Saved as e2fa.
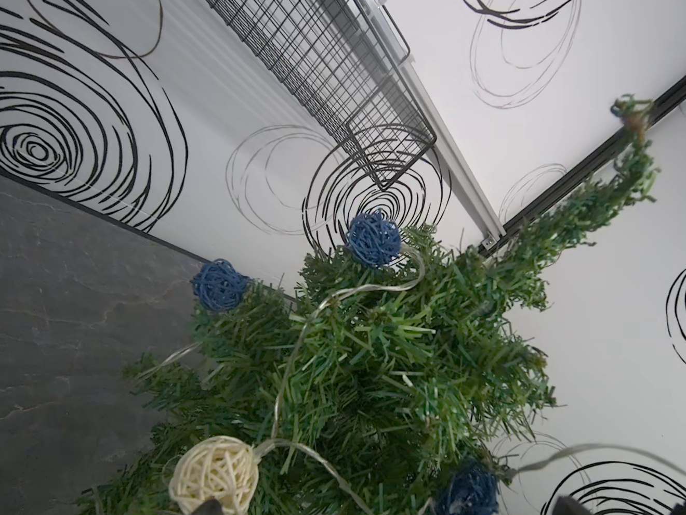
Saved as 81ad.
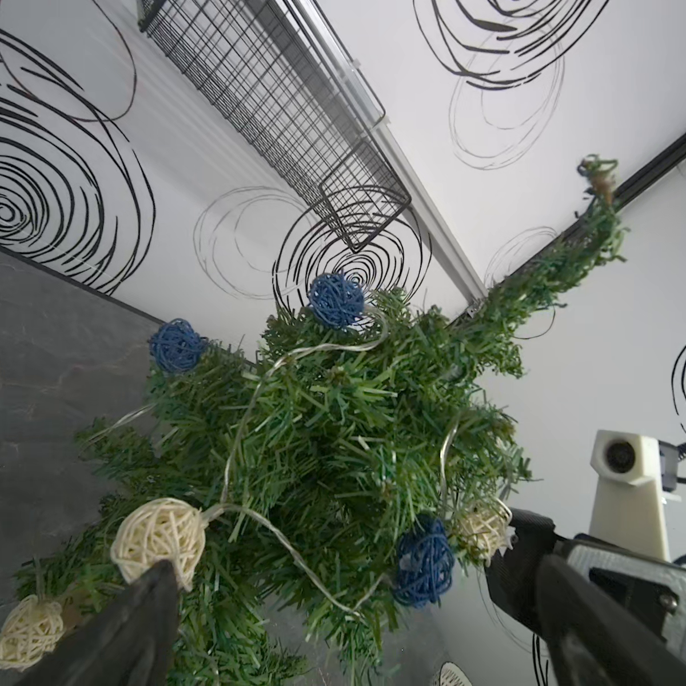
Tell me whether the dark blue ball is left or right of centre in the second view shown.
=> left
